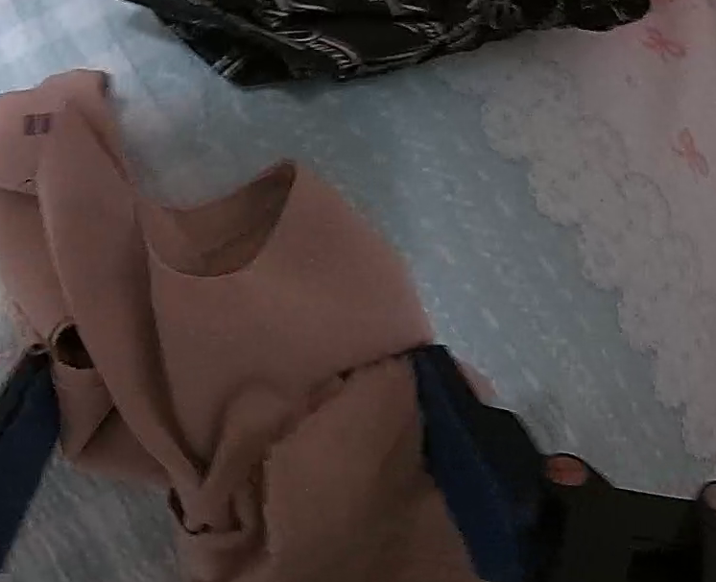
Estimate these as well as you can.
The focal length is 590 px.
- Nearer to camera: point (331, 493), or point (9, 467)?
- point (9, 467)
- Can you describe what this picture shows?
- A crumpled garment lies on light-coloured bedding between dark gripper parts, with other fabrics nearby.
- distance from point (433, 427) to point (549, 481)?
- about 2.5 centimetres
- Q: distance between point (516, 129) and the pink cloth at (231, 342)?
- about 9.0 centimetres
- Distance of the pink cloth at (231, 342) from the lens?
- about 9.8 centimetres
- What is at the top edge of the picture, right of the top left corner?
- A black patterned cloth
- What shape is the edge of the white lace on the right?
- The lace has a wavy, scalloped edge.
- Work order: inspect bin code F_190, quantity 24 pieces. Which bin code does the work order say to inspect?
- The work order says to inspect bin code F_190.
